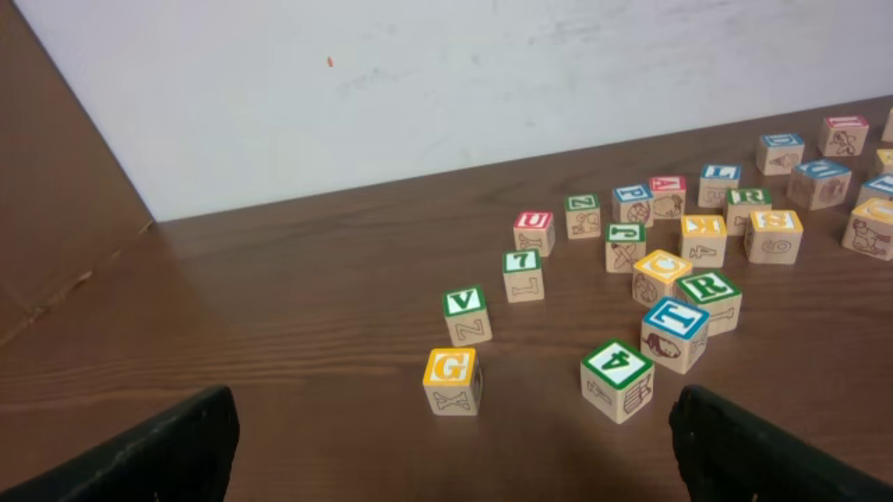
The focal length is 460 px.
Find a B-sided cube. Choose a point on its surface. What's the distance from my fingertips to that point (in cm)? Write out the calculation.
Where the fingertips would meet: pixel (445, 411), depth ~ 9.5 cm
B-sided cube: pixel (616, 368), depth ~ 25.6 cm
Forward = object depth - fingertip depth = 25.6 - 9.5 = 16.1 cm
Right of the fingertips ~ 9.5 cm
Down from the fingertips ~ 3.3 cm
Total distance = sqrt(forward**2 + right**2 + down**2) = sqrt(16.1**2 + 9.5**2 + 3.3**2) = 19.0 cm
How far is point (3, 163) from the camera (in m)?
0.505
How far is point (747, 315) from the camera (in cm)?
30.5
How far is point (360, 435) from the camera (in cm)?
29.1
